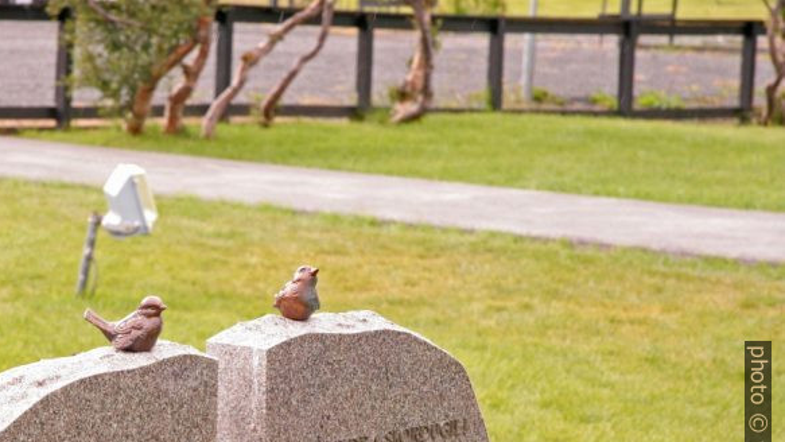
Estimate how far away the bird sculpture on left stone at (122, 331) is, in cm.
409.4
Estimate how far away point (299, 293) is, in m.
4.457
